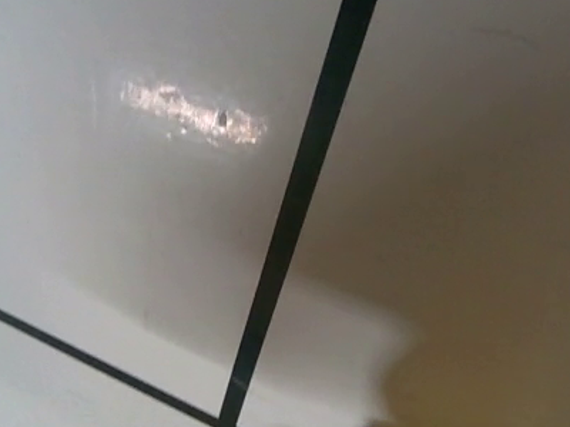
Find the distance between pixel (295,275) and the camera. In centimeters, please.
8.9 centimetres.
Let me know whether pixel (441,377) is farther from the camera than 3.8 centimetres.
Yes.
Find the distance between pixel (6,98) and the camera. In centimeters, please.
9.2 centimetres.
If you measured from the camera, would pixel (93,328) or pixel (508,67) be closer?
Pixel (508,67).
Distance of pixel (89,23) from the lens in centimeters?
8.1 centimetres.
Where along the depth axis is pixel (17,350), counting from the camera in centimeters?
12.6 centimetres.
